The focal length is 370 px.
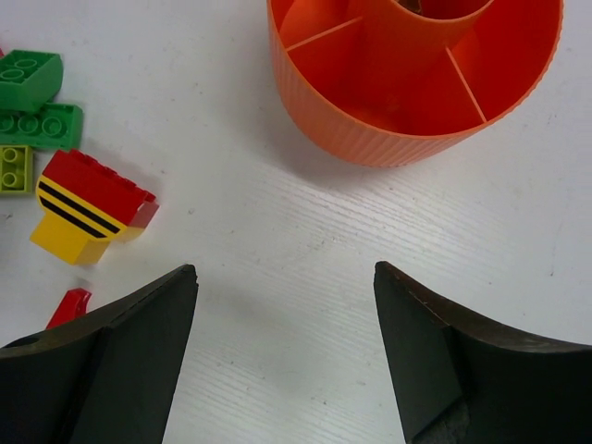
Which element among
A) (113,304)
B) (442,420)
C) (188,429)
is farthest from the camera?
(188,429)

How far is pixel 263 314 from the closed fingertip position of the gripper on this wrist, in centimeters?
12.0

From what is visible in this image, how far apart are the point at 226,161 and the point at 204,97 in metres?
0.05

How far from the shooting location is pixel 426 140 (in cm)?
17.4

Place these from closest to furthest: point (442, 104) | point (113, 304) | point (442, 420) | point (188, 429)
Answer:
point (442, 420)
point (113, 304)
point (442, 104)
point (188, 429)

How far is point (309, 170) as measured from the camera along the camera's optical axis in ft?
0.87

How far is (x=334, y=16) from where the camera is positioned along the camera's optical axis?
0.25 metres

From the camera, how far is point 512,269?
27.0cm

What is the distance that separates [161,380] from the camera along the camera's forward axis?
0.362ft

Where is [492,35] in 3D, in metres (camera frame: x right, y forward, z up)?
(0.122, 0.226, 0.118)

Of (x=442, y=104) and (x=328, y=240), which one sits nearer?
(x=442, y=104)

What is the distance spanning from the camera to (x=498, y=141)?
10.85 inches

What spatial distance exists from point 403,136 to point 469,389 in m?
0.13

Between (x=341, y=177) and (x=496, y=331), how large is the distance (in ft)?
0.65

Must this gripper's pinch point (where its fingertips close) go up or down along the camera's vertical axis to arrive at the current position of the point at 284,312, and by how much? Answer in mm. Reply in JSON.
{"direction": "down", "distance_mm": 43}

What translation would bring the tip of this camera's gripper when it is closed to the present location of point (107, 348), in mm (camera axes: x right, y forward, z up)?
(-37, -69, -8)

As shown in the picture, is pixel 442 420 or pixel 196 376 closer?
pixel 442 420

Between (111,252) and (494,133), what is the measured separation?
0.968 feet

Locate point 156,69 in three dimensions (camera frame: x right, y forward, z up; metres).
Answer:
(-0.103, 0.265, 0.113)

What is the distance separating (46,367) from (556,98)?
35.0 cm

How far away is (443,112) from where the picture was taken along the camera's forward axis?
19.7 centimetres

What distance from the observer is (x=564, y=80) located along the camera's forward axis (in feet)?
0.93

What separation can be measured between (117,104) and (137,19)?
0.216 feet

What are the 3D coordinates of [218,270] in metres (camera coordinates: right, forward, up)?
(-0.056, 0.259, -0.032)

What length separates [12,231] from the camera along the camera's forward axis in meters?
0.25

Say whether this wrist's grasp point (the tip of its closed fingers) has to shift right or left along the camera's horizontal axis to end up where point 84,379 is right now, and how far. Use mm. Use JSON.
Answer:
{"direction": "left", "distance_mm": 37}

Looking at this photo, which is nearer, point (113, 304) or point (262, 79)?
point (113, 304)
